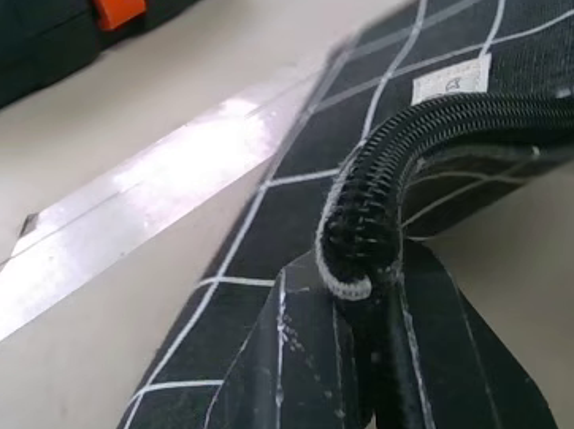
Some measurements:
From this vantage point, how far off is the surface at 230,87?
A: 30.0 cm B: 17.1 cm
A
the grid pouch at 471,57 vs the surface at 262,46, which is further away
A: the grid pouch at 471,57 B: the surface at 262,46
B
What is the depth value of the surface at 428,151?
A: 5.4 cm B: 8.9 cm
B
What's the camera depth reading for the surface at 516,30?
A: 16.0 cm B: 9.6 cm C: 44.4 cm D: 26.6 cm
A
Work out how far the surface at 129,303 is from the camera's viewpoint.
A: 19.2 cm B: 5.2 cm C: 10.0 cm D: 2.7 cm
A
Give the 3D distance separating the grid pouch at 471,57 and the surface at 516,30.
1.3 cm.
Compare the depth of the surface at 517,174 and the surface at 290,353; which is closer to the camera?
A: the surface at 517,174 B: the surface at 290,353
B
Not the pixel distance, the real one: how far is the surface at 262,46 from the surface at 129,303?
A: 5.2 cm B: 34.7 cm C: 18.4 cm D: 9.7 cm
C
